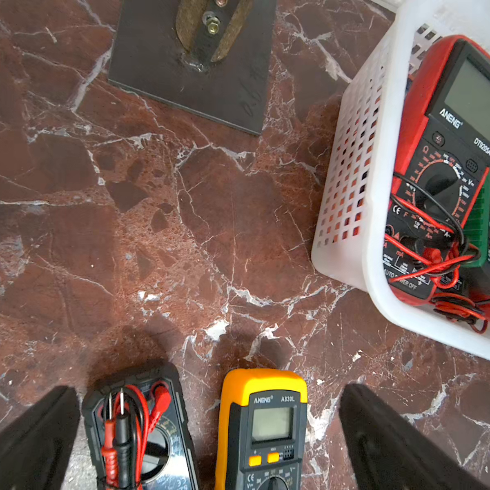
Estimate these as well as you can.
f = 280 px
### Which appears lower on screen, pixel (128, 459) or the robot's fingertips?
pixel (128, 459)

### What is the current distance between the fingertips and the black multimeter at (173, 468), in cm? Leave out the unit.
13.5

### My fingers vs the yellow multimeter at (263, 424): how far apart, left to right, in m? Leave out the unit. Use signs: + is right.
0.041

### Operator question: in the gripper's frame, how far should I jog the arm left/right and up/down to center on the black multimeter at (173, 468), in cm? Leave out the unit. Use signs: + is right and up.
(-2.4, -12.7)

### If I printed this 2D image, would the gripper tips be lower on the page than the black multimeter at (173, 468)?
no

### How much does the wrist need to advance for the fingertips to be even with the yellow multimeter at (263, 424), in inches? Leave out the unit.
2.6

